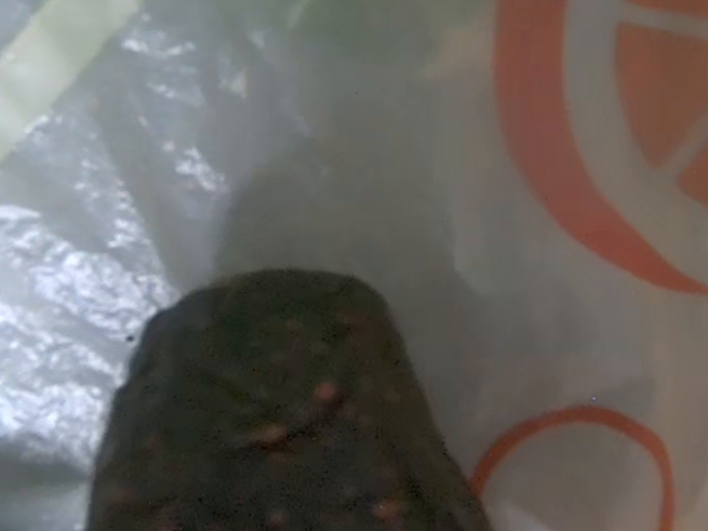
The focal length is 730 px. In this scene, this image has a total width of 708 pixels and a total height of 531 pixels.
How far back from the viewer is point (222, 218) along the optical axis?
0.332ft

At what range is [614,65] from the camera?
97mm

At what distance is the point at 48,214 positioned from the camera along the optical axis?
10.0 centimetres

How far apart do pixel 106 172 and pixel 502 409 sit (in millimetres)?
66

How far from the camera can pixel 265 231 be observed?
4.02 inches

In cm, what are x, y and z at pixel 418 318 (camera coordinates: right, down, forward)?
(0.9, 0.7, 10.7)

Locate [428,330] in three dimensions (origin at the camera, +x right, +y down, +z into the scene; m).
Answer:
(0.011, 0.008, 0.108)

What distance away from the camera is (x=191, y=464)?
8.0 cm

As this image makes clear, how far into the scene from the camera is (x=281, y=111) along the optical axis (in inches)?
3.81

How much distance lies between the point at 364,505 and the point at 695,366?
0.063 meters

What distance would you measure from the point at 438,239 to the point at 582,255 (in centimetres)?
2.1

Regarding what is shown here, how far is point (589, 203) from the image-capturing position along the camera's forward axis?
0.337 feet

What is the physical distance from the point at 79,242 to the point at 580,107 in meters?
0.071

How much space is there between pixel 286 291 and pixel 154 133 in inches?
1.06

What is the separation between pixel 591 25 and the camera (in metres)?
0.095

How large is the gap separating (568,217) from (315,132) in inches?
1.48

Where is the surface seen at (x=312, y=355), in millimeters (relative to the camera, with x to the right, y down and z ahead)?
(-5, 10, 89)

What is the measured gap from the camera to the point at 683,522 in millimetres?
121
